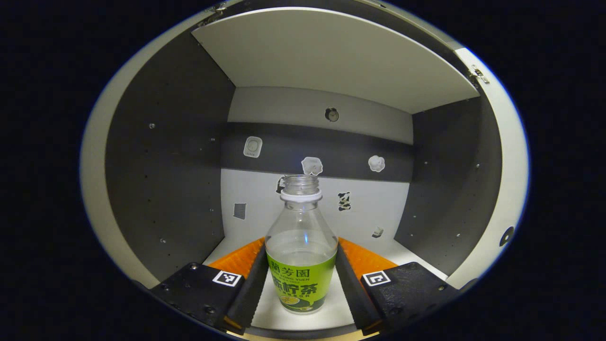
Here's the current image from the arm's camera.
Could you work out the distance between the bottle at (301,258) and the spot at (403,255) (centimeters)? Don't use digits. thirty-five centimetres
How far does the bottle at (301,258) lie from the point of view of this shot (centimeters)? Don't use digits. ten centimetres
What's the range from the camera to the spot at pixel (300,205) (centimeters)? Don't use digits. eleven centimetres
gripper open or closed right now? Open, around the bottle
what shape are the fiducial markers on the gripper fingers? The markers are square.
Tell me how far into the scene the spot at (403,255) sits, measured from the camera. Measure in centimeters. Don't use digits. twenty-seven centimetres
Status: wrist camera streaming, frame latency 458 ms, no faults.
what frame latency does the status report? 458 ms
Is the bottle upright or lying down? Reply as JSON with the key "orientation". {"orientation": "upright"}
